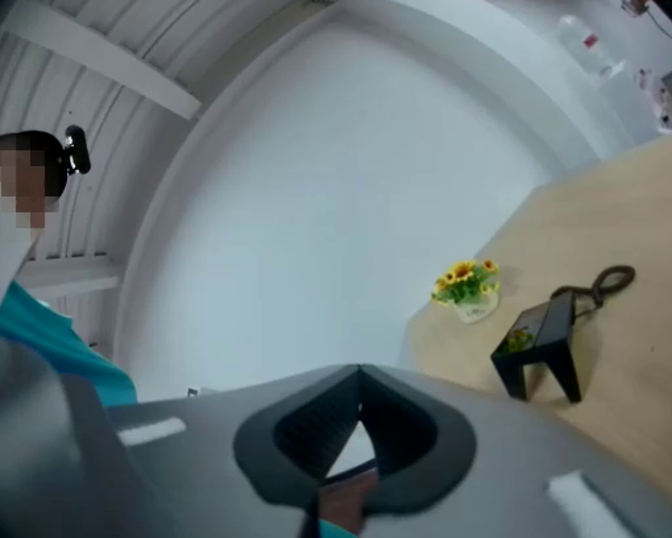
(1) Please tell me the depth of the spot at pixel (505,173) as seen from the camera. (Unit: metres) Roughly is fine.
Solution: 0.75 metres
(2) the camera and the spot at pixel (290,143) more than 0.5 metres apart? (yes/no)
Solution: Yes
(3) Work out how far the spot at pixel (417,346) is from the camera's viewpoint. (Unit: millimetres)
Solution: 651 millimetres
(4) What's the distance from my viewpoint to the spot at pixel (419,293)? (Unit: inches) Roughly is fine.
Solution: 36 inches
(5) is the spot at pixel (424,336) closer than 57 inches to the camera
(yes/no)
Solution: Yes
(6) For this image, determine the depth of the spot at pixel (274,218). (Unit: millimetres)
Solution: 1063 millimetres
